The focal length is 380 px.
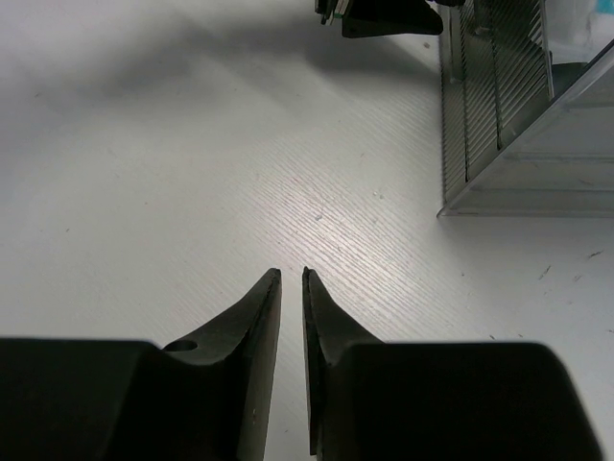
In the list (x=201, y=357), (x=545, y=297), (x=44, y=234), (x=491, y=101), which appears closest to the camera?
(x=201, y=357)

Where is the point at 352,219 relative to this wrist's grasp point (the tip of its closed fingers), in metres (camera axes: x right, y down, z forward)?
(0.045, -0.031, 0.170)

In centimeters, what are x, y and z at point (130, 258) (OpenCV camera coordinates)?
(-15.1, 1.9, 32.0)

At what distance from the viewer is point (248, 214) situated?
0.325 meters

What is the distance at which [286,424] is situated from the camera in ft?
0.932

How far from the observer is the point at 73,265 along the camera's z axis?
1.053ft

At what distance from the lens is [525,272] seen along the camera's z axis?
30.2 centimetres

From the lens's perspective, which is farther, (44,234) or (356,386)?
(44,234)

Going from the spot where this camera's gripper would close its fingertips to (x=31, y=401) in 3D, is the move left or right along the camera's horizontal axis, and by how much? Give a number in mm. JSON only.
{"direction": "left", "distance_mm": 16}

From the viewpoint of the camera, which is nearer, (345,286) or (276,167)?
(345,286)

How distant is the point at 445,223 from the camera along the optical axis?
0.315 metres

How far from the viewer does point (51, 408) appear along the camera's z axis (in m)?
0.030

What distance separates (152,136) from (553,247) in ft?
1.189

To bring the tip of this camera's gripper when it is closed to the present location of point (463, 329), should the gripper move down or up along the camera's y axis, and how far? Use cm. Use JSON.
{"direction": "down", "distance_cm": 5.7}

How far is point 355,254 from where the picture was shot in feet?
1.026

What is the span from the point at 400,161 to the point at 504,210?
9.3 cm

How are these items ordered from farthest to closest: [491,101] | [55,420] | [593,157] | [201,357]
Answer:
[491,101]
[593,157]
[201,357]
[55,420]

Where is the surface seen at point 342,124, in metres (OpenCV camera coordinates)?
(0.032, -0.101, 0.340)

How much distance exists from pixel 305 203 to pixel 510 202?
0.161m

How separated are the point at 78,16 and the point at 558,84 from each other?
43.9 cm

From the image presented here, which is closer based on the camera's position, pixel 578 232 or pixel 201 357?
pixel 201 357

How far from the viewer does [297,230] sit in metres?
0.320

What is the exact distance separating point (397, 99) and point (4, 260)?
378mm

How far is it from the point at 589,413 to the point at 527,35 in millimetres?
268

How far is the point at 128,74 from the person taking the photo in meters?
0.363

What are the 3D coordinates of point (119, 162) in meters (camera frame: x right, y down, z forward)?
(-0.172, -0.067, 0.342)

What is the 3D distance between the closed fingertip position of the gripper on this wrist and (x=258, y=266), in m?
0.168
